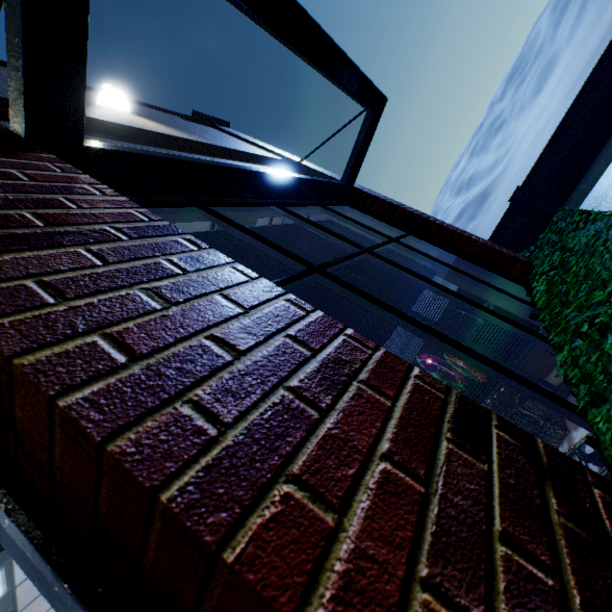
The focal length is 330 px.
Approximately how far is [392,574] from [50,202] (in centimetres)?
131

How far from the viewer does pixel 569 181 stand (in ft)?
34.9

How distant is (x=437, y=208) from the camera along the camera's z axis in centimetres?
7504

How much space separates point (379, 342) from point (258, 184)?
1.92 meters

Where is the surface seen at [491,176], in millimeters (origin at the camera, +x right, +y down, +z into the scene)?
(25366, -17708, 45293)

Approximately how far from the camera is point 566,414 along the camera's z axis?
69.5 inches

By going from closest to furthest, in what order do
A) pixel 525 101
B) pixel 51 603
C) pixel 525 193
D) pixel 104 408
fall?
pixel 104 408 → pixel 51 603 → pixel 525 193 → pixel 525 101

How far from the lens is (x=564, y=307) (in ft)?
8.27

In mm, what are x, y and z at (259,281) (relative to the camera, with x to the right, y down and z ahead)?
(-152, -80, 1093)

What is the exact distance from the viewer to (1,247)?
0.78m

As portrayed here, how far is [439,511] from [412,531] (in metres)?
0.08

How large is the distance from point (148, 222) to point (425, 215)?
473 centimetres

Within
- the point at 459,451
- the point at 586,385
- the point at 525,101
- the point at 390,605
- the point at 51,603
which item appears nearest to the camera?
the point at 390,605

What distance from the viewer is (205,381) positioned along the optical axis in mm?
635

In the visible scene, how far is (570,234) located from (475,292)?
60.6 inches

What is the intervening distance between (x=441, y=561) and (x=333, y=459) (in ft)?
0.68

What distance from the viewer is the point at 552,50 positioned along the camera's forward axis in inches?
1653

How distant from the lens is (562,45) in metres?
38.6

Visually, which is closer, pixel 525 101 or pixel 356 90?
pixel 356 90

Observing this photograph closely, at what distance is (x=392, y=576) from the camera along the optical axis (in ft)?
1.46

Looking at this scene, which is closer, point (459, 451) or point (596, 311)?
point (459, 451)

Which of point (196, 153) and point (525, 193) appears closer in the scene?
point (196, 153)

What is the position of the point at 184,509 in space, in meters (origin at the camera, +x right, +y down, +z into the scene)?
(-0.16, 0.26, 0.43)
